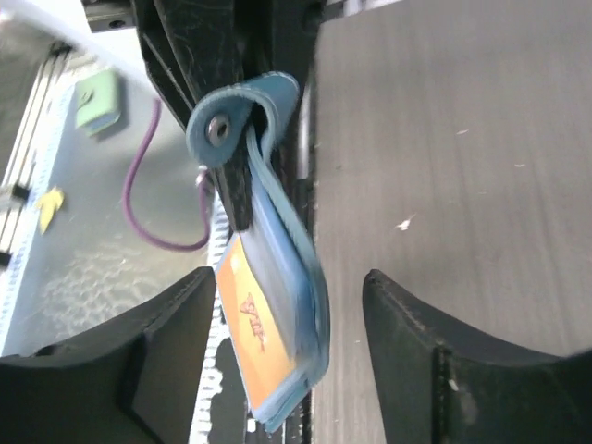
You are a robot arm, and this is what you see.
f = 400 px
[request] In the actual world, pixel (437, 116) is how far from pixel (149, 153)?
A: 6 inches
B: 10 inches
C: 16 inches
D: 4 inches
[reply] C
[request] Which one is less deep in the scene, pixel (149, 153) or pixel (561, 33)?
A: pixel (149, 153)
B: pixel (561, 33)
[reply] B
[request] Looking at this photo, what's the depth of pixel (437, 116)?
A: 13 inches
B: 18 inches
[reply] B
[request] Pick the nearer of pixel (520, 390) and pixel (326, 232).
A: pixel (520, 390)
B: pixel (326, 232)
[reply] A
[request] Distance of pixel (64, 101) from the lens?
A: 76 inches
B: 47 inches
C: 124 inches
D: 29 inches
[reply] D
[request] How far is pixel (17, 190) from me, looking through this camera?
A: 26 inches
B: 55 inches
[reply] A
